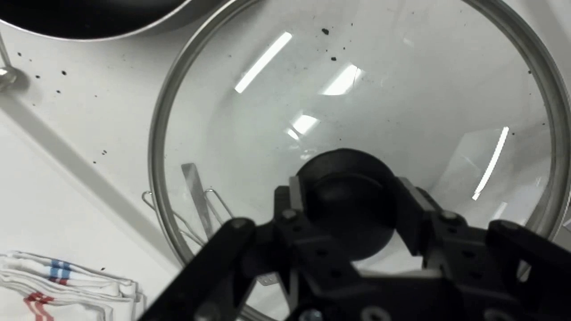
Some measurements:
Depth of the spot at column 21, row 78 from the viewer? Report lengths in m.
0.336 meters.
Given the spot at column 356, row 155 and the spot at column 54, row 207, return the one closer to the camera.
The spot at column 356, row 155.
Estimate how far from the lens the spot at column 538, row 95 is. Report lengths in m.
0.304 meters.
i need the depth for the spot at column 416, row 178
Report lengths in m.
0.344 meters.
What's the distance to the spot at column 548, row 15 from the camera position? Report lengths in m.
0.269 meters.
